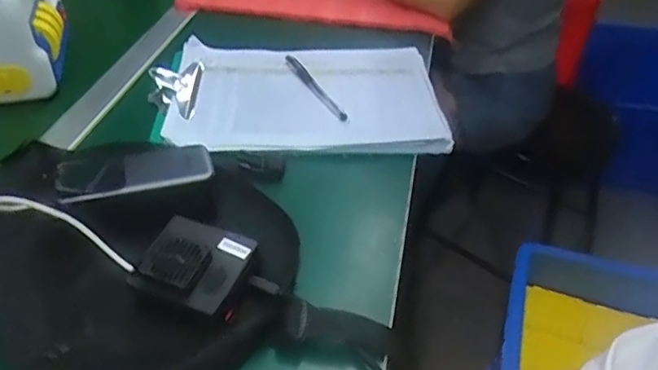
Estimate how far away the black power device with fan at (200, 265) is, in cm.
47.2
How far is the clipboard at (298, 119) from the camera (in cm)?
73.4
